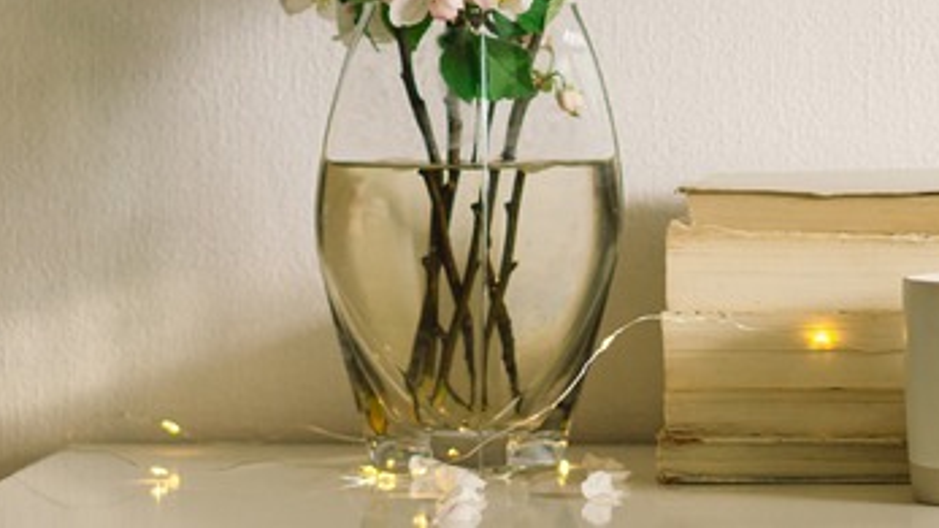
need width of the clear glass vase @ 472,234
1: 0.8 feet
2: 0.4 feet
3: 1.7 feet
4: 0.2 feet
2
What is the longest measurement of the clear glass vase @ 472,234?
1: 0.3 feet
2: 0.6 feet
2
